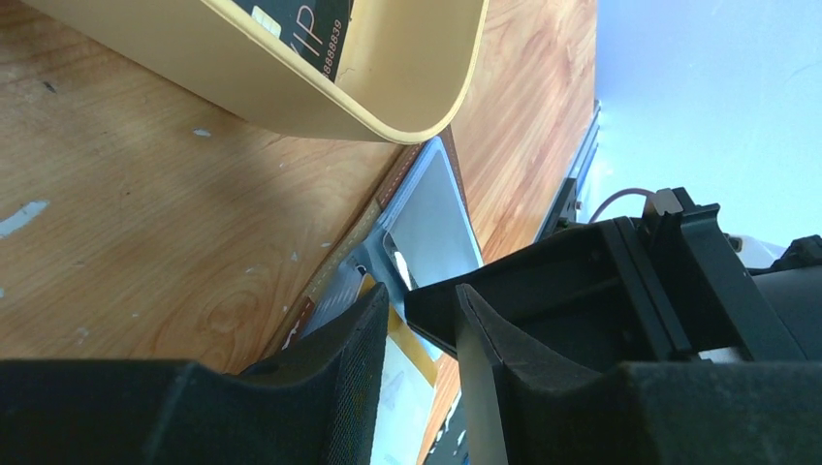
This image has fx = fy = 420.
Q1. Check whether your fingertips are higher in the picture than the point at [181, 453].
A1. Yes

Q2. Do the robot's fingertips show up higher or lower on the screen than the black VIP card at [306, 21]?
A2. Lower

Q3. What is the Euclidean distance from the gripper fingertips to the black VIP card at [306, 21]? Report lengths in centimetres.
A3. Around 9.0cm

